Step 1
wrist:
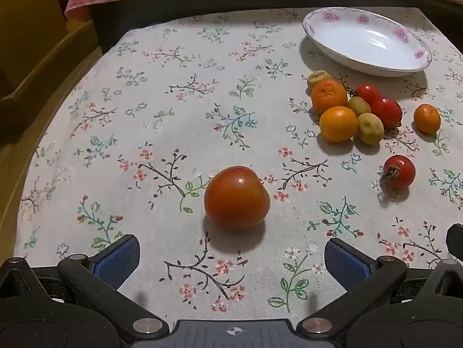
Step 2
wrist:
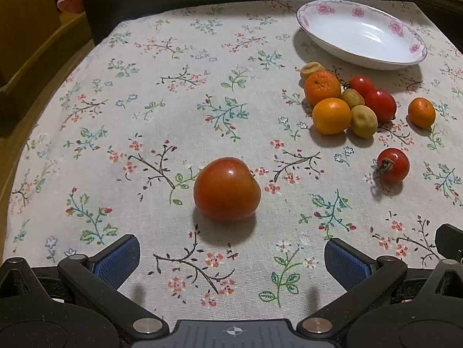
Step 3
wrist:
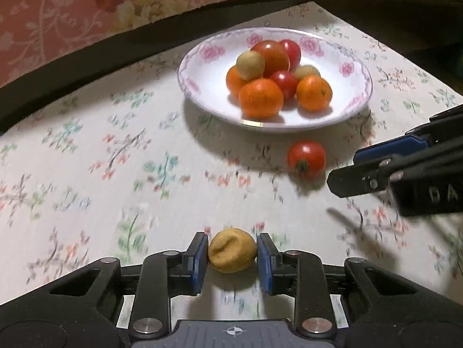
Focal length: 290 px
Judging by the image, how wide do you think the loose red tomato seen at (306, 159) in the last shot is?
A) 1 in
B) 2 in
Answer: A
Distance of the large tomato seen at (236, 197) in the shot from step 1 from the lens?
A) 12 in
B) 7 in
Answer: B
